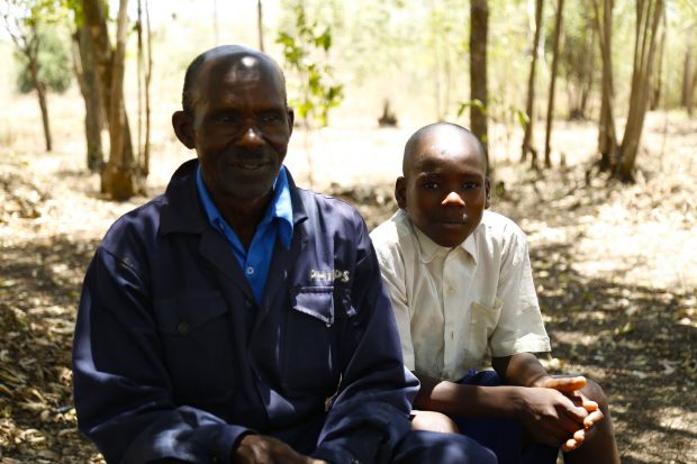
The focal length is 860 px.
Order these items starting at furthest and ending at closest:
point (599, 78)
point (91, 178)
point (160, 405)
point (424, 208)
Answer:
point (599, 78) → point (91, 178) → point (424, 208) → point (160, 405)

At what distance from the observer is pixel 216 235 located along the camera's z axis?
2.14m

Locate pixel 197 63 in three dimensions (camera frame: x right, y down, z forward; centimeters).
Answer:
(-38, -43, 220)

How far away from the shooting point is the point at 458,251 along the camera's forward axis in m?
2.69

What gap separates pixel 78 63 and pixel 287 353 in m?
17.7

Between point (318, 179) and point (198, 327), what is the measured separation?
991 centimetres

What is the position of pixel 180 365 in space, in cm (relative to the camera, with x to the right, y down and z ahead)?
(-41, 33, 210)

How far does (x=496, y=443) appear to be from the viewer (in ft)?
8.29

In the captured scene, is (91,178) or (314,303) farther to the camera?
(91,178)

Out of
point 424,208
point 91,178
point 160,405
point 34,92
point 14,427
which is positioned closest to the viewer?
point 160,405

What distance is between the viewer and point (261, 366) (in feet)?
7.00

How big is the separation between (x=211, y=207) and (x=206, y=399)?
1.58 ft

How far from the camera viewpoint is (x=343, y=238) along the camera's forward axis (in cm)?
228

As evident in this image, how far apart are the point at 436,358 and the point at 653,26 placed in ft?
24.0

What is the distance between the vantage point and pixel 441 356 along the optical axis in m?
2.68

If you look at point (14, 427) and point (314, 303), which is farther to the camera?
point (14, 427)

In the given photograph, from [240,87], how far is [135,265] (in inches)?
19.9

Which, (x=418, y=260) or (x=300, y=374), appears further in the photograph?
(x=418, y=260)

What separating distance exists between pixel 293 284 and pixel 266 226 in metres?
0.18

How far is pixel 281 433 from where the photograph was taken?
216 cm

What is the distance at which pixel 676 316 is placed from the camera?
564 centimetres

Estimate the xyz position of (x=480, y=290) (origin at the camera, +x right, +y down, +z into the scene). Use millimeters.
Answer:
(416, 184, 2721)

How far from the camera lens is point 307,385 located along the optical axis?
2.19 metres
